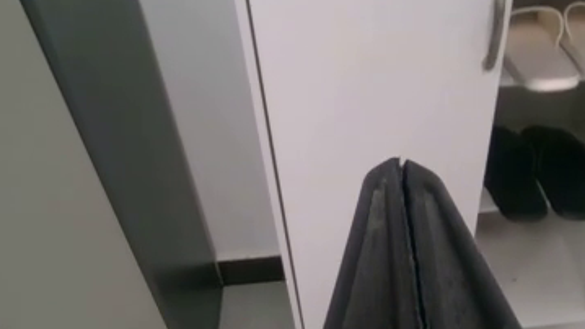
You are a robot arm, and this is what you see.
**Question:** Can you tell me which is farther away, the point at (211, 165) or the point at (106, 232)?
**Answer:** The point at (211, 165), it's more distant.

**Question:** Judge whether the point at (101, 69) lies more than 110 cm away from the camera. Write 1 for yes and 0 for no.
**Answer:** 0

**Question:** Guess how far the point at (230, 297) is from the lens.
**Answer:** Depth: 115.9 cm.

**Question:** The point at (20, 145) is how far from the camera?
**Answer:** Roughly 63.7 cm.

